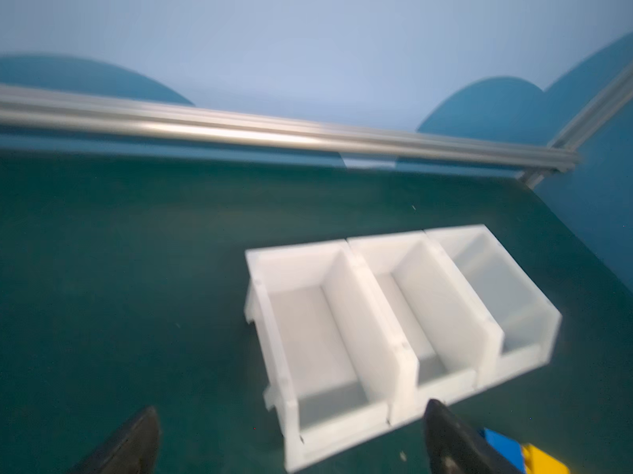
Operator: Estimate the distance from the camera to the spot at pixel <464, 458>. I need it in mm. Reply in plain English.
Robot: Roughly 71 mm from the viewpoint.
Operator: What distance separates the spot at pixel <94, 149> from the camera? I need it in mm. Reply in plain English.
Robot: I'd say 364 mm.
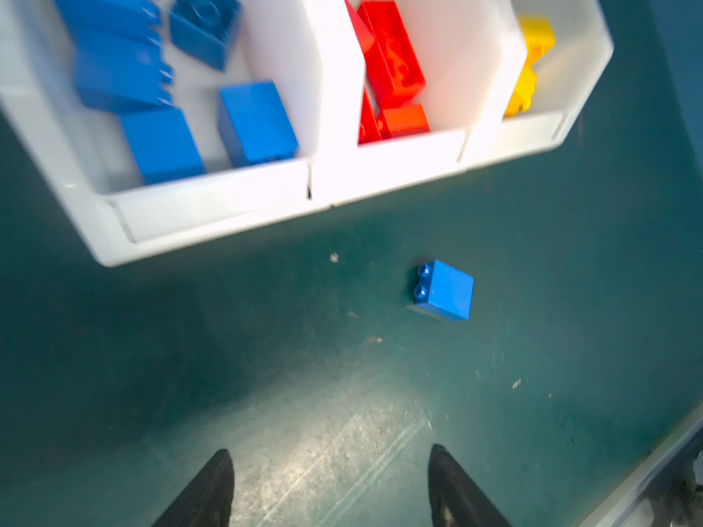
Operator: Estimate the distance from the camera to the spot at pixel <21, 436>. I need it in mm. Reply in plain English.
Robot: Roughly 119 mm from the viewpoint.
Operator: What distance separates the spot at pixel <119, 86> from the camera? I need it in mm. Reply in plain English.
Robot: I'd say 144 mm.
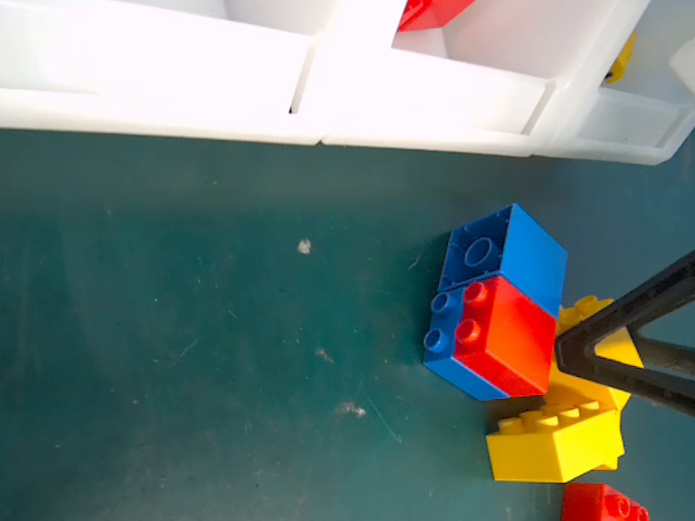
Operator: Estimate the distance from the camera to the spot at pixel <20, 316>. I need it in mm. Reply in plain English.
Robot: Roughly 140 mm from the viewpoint.
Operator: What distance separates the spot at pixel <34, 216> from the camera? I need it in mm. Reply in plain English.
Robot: I'd say 150 mm.
